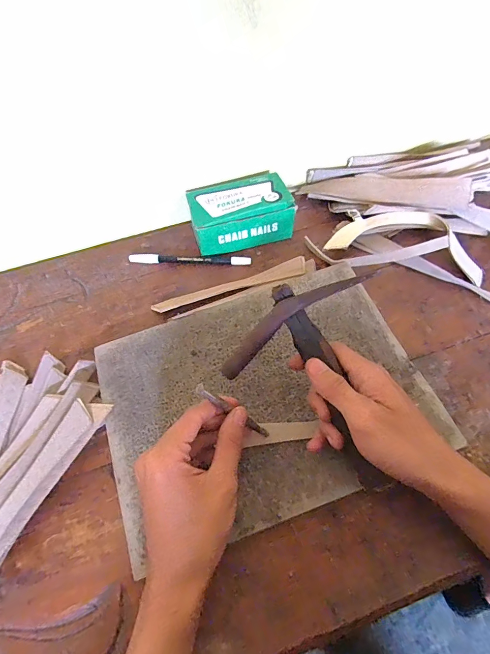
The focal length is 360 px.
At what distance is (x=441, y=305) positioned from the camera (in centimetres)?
40.5

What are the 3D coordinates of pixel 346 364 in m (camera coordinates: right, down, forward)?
(0.081, 0.030, 0.289)

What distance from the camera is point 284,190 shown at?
0.428 m

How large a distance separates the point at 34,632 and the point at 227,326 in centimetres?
29.2

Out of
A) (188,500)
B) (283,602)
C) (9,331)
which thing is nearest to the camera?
(188,500)

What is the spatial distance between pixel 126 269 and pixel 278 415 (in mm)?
260

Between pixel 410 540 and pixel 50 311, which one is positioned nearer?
pixel 410 540

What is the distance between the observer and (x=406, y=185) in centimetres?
44.9

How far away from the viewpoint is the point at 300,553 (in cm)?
29.3

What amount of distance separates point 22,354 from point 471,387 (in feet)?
1.517

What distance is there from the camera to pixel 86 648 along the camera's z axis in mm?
268

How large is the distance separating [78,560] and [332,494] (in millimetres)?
213

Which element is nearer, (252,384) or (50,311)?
(252,384)

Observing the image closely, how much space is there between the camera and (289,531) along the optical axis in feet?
0.983

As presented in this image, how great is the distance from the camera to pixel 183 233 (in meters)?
0.479

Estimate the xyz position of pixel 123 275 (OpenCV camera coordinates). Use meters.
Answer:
(-0.148, -0.063, 0.442)

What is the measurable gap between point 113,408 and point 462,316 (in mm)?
379

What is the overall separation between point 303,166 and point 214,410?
0.735 metres

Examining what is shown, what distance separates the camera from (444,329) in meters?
0.392

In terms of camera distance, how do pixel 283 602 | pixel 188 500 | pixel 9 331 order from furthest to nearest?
pixel 9 331 > pixel 283 602 > pixel 188 500

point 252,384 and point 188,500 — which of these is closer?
point 188,500

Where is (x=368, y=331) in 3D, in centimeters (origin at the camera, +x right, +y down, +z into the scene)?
(12.7, 0.5, 37.2)

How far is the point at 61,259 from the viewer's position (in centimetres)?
46.1
